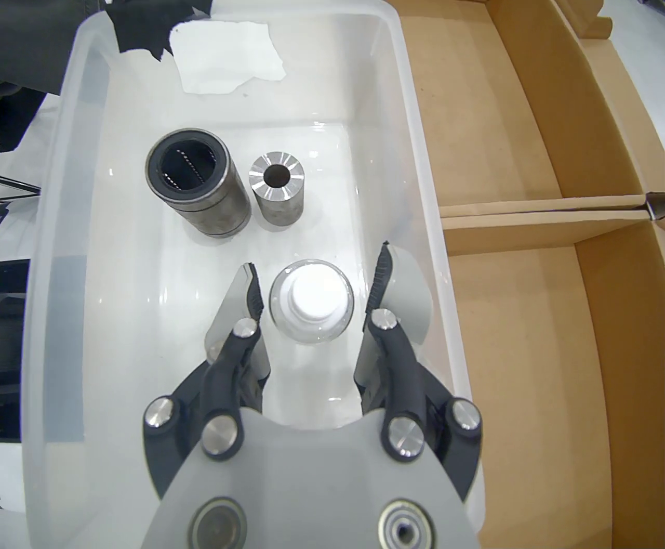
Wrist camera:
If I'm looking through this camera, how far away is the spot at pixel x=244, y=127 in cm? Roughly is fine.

23 centimeters

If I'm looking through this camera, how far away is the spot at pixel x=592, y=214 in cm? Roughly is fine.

16 centimeters

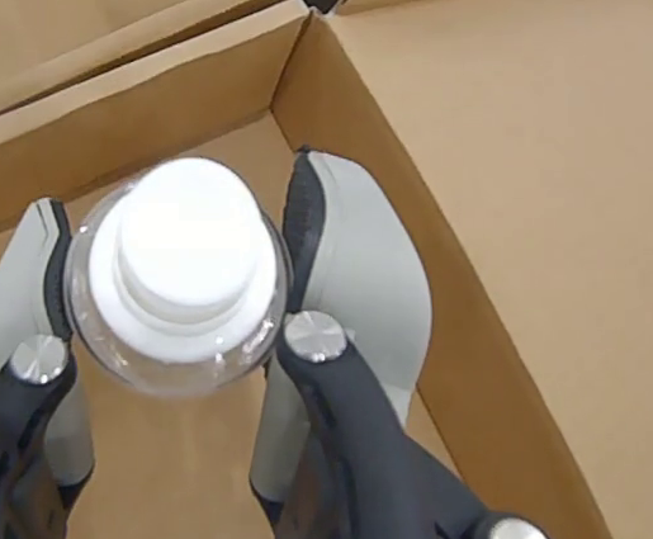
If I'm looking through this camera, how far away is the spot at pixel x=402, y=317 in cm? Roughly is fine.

11 centimeters

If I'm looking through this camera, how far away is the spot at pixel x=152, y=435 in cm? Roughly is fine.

22 centimeters

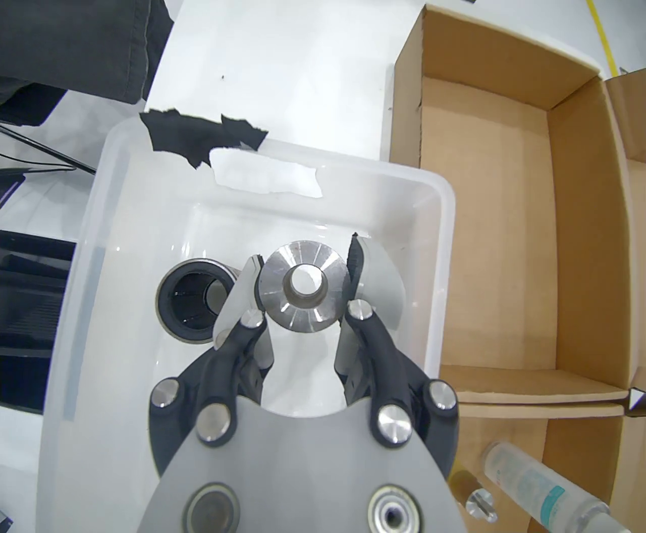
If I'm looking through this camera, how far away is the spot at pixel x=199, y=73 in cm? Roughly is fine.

24 centimeters

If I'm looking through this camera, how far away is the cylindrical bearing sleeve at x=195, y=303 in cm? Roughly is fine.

17 centimeters

